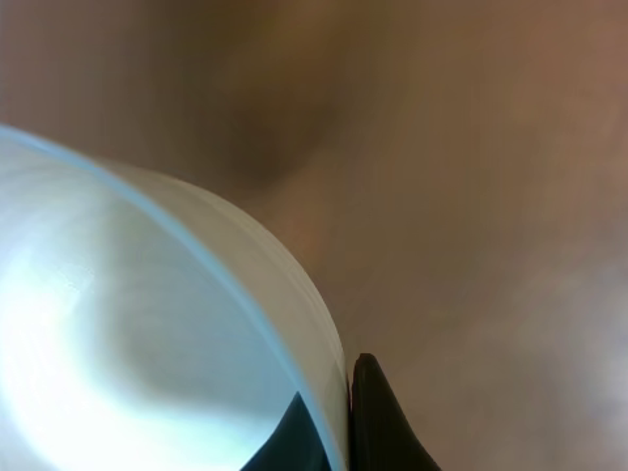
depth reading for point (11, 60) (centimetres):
34.6
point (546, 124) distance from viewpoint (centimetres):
19.8
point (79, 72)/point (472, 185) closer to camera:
point (472, 185)
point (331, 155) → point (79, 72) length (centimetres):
20.9
